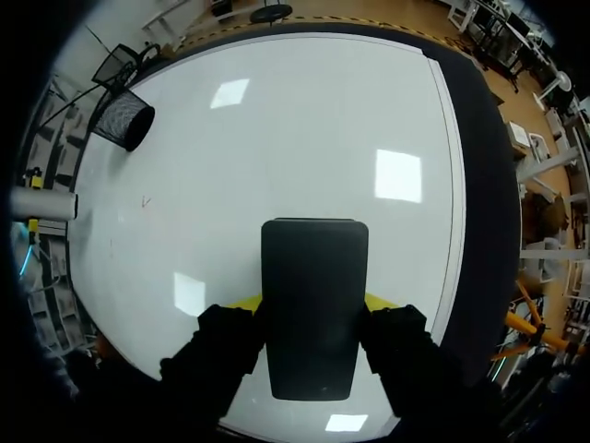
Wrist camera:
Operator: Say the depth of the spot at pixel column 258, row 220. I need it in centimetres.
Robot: It's roughly 16.0cm from the lens.
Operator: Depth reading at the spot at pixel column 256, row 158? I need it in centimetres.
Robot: Close to 16.5cm.
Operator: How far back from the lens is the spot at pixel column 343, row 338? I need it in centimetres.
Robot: Roughly 8.6cm.
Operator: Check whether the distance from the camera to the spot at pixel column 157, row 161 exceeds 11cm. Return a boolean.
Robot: true
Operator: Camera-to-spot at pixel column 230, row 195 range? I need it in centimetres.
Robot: The spot at pixel column 230, row 195 sits about 16.5cm away.
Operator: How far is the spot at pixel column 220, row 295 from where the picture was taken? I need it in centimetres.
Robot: Approximately 15.8cm.
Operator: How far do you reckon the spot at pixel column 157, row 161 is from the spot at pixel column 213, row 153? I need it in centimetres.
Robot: Estimated: 9.7cm.
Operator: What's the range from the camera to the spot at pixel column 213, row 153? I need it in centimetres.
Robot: Its depth is about 17.1cm.
